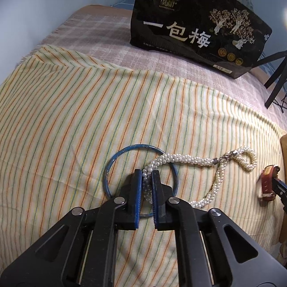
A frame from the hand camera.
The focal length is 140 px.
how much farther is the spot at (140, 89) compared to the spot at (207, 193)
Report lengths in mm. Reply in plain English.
Depth difference is 20 millimetres.
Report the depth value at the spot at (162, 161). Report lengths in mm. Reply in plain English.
Roughly 129 millimetres from the viewpoint.
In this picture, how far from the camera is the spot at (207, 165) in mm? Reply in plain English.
Close to 140 millimetres.
